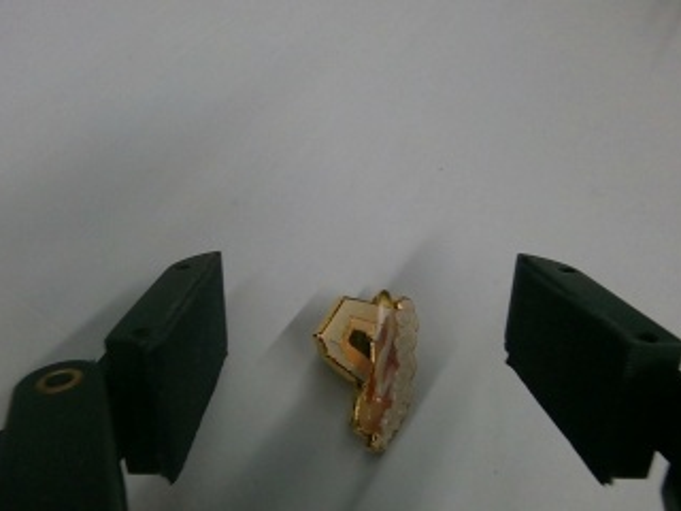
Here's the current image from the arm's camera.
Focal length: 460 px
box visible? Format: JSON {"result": false}
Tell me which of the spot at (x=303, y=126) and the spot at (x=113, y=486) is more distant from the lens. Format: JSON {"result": "spot at (x=303, y=126)"}
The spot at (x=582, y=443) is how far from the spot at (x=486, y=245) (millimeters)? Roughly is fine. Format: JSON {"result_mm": 79}
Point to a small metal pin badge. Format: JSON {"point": [371, 369]}
